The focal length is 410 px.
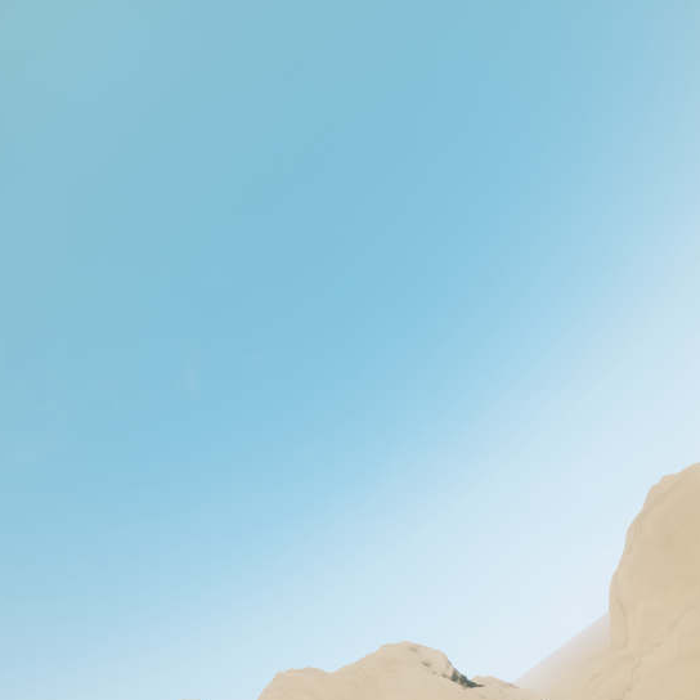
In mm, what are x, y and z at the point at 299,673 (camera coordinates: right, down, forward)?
(-8891, 57445, 69914)

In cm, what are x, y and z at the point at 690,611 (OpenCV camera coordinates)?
(1196, 925, 1382)

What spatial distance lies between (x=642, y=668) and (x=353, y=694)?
213 feet

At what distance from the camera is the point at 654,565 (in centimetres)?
1653

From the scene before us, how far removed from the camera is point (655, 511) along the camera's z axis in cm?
1713

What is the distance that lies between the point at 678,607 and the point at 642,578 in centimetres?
154

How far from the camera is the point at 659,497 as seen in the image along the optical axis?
17345 millimetres

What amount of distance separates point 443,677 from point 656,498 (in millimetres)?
58788

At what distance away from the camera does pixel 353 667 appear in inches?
2605

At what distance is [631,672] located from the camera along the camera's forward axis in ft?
49.4

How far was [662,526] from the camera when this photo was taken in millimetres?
16732

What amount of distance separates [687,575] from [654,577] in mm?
1241

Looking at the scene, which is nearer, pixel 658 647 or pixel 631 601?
pixel 658 647

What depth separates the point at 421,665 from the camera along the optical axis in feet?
201

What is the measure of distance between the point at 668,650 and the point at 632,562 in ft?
11.9

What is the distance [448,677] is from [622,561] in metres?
62.2

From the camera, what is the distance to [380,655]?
2600 inches

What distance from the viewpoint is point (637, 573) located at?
1683 cm

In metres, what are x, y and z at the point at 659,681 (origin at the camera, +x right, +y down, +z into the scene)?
(10.75, 11.55, 13.55)
